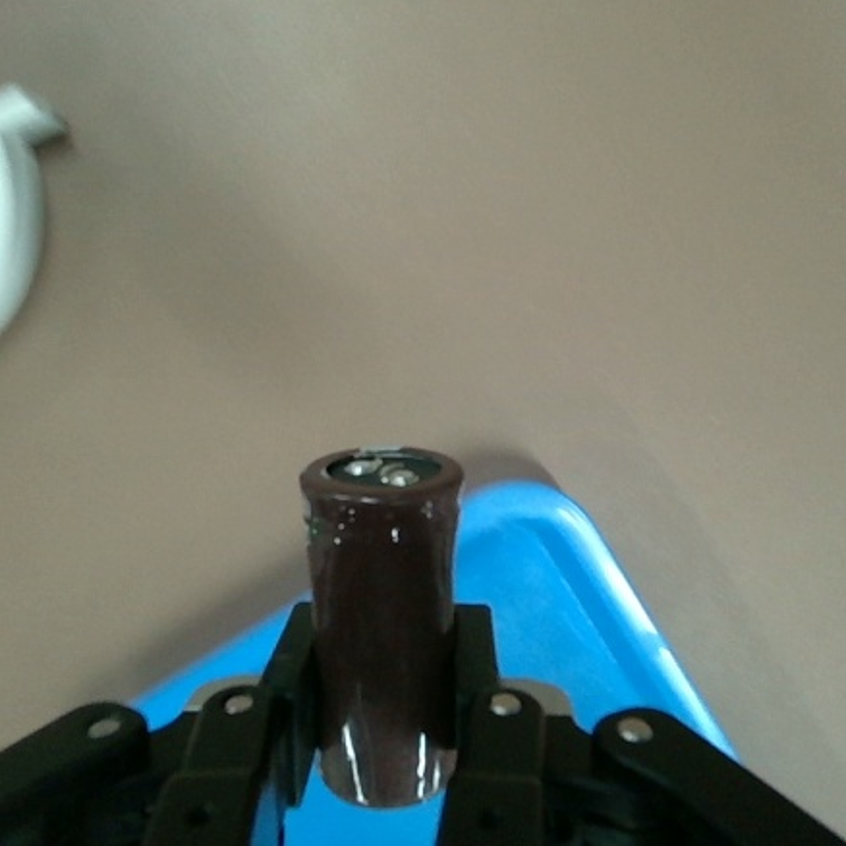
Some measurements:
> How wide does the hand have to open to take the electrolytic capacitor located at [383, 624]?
2.6 cm.
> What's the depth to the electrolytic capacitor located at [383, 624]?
13.0 cm.
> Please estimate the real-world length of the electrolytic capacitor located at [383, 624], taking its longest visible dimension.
6.6 cm.
